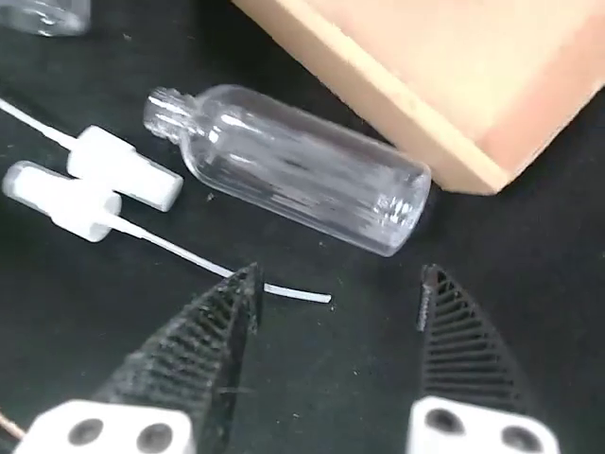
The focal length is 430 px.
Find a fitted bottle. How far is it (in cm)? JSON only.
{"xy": [257, 148], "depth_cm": 15.9}
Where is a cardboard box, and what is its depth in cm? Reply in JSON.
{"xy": [469, 84], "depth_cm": 18.7}
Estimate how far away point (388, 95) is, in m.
0.14
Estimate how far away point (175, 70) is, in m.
0.18
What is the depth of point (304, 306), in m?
0.20
